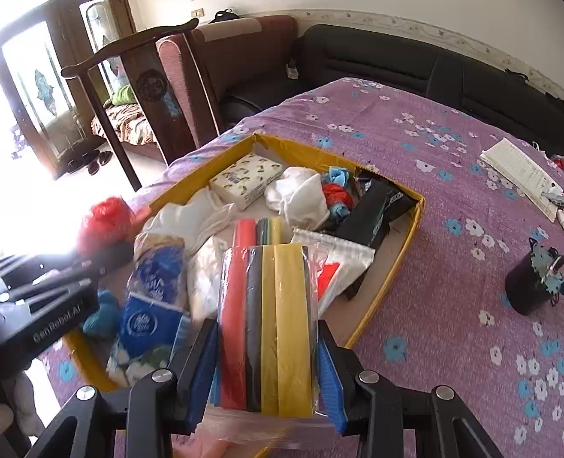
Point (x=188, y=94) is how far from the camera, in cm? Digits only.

113.3

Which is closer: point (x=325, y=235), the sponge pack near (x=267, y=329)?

sponge pack near (x=267, y=329)

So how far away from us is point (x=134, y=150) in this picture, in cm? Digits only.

186.6

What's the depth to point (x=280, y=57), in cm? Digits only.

143.3

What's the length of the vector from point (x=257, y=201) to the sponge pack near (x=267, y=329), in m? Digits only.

0.205

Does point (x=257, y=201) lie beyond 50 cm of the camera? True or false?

False

